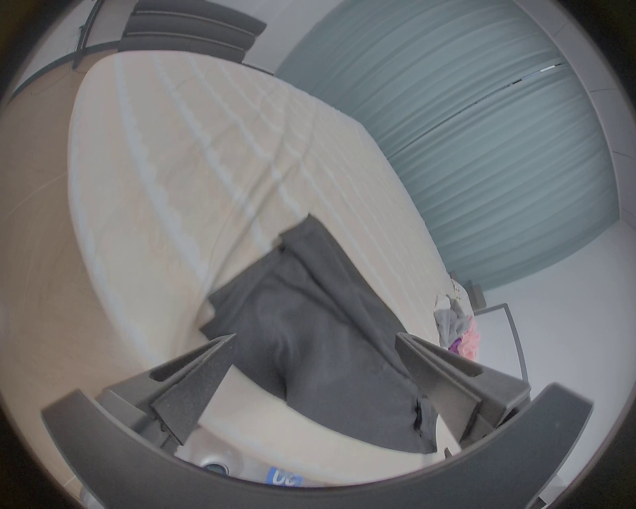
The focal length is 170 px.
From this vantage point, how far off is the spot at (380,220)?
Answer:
44.8 cm
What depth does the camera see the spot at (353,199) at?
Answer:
37.5 cm
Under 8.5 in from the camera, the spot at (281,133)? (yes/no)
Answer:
No
